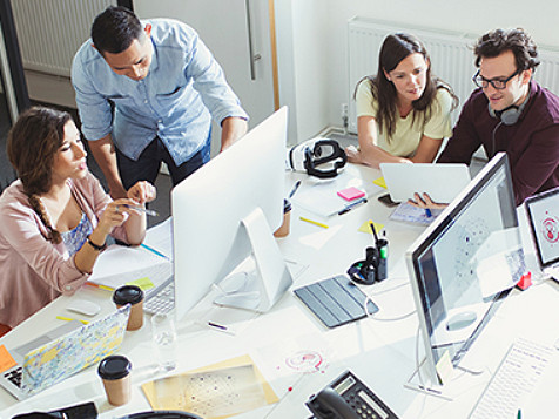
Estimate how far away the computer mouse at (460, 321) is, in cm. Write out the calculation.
Edges: (446, 325), (477, 315)
True span across the view ≈ 7.7 cm
Span in pixels = √((477 - 446)² + (325 - 315)²) = 33 px
Focal length ≈ 710 px
Depth = focal length · true span / span in pixels = 710 · 7.7 / 33 = 165.7 cm
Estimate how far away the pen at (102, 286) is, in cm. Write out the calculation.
Edges: (86, 283), (114, 289)
True span across the view ≈ 8.4 cm
Span in pixels = √((114 - 86)² + (289 - 283)²) = 29 px
Depth = focal length · true span / span in pixels = 710 · 8.4 / 29 = 205.7 cm
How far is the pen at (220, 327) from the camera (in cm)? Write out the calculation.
Edges: (207, 323), (234, 332)
True span across the view ≈ 8.0 cm
Span in pixels = √((234 - 207)² + (332 - 323)²) = 28 px
Depth = focal length · true span / span in pixels = 710 · 8.0 / 28 = 202.9 cm
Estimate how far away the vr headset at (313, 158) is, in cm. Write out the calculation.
Edges: (286, 159), (347, 159)
True span across the view ≈ 23.2 cm
Span in pixels = 347 - 286 = 61 px
Depth = focal length · true span / span in pixels = 710 · 23.2 / 61 = 270.0 cm
